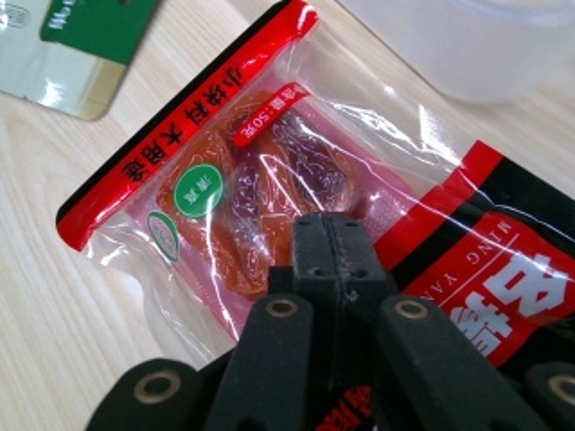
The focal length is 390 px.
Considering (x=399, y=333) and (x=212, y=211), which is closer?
(x=399, y=333)

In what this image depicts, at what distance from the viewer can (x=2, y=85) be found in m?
0.171

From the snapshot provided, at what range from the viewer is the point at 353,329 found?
0.078 metres

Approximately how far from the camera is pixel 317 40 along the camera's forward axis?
5.85 inches

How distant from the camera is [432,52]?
13.6cm

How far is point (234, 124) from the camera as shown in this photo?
12.9 cm

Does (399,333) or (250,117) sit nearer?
(399,333)

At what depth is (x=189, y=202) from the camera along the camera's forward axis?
0.124 meters

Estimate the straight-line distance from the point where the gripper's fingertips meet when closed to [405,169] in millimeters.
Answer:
35

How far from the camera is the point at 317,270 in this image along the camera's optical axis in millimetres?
80

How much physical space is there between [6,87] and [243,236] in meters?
0.139

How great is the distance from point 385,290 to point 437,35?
105 millimetres

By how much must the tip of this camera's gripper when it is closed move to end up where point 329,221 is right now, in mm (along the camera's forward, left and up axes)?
(-12, -3, 7)

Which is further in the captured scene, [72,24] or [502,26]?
[72,24]

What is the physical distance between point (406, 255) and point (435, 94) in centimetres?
6.7

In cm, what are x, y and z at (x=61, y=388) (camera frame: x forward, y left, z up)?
(13.4, 7.9, -6.1)

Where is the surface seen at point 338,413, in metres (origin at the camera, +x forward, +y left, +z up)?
(0.087, -0.012, -0.045)

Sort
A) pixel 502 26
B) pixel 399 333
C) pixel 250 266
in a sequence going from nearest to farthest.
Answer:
pixel 399 333 < pixel 250 266 < pixel 502 26

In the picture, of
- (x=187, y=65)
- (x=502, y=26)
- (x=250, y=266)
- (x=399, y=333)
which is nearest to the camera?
(x=399, y=333)

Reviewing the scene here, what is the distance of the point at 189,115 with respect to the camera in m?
0.134

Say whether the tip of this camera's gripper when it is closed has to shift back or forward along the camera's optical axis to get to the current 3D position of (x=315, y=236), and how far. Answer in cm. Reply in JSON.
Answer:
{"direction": "back", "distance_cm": 1.9}

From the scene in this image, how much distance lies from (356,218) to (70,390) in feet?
0.375

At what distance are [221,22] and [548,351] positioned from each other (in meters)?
0.157

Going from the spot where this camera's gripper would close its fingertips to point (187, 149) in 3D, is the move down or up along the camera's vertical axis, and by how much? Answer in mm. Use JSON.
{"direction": "up", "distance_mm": 31}

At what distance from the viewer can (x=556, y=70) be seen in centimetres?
12.8

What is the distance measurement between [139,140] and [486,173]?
0.111 metres

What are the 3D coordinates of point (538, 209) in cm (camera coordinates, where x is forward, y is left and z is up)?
(9.4, -6.1, 0.2)
